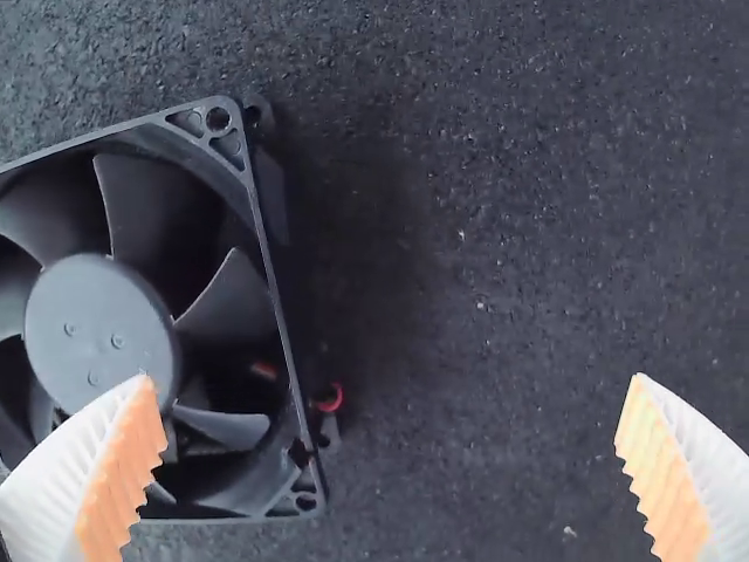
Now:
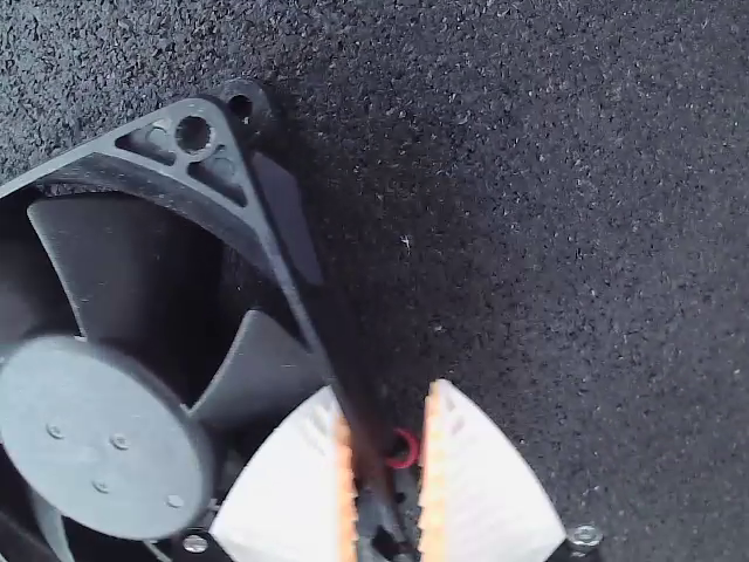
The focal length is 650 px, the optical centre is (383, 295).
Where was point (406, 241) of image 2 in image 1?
[461, 235]
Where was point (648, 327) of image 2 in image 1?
[641, 315]
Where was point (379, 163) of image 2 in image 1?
[446, 175]
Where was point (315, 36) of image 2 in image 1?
[405, 78]
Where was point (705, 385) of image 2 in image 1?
[688, 370]
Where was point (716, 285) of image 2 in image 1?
[695, 285]
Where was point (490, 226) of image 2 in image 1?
[523, 227]
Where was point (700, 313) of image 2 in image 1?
[682, 307]
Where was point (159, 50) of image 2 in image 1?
[287, 75]
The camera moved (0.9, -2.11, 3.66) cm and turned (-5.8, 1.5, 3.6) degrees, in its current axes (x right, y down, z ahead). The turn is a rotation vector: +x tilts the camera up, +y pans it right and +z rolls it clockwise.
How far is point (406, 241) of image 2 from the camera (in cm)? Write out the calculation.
Match in image 1: (461, 235)
Lens distortion: small
With the camera's turn undone = (461, 235) rotated by (5.8, -1.5, -3.6) degrees = (439, 164)
Shift in y = 164 - 241 = -77 px
Pixels from centre = 164 - 295 = -131 px
Depth = (focal length · move down - pixels from centre · move ahead) / shift = (650 · (-2.11) - (-131) · 3.66) / (-77) = (-1371.5 - (-479.46)) / (-77) = -892.04 / (-77) = 11.6 cm
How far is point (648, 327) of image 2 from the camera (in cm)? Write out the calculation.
Match in image 1: (641, 315)
Lens distortion: too large to triangulate
Estimated depth ≈ 12.0 cm
